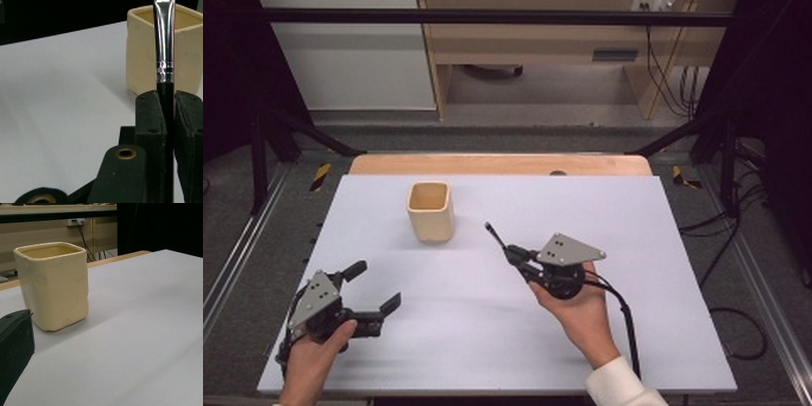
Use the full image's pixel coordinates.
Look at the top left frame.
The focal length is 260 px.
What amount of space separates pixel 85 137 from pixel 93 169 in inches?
1.79

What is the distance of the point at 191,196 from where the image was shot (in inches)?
2.96

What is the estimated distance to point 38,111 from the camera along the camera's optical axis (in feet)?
1.090

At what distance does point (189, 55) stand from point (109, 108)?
0.119 m

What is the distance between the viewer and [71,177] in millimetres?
249

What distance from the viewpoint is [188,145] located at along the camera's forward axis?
72 millimetres

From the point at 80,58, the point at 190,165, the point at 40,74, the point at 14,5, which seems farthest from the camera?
the point at 14,5

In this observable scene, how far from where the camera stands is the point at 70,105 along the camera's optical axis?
1.116 feet

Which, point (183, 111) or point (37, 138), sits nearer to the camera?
point (183, 111)

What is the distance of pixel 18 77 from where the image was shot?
0.396m

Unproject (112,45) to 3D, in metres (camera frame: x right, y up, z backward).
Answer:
(0.021, 0.103, -0.479)

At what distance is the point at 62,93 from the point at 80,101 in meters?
0.033

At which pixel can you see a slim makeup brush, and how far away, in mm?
[164, 26], 85 mm

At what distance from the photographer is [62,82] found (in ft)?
1.259

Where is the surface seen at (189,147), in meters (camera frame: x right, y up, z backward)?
(0.025, -0.013, -0.071)

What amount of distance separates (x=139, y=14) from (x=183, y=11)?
0.058 meters

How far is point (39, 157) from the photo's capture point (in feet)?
0.891

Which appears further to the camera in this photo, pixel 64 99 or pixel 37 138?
pixel 64 99
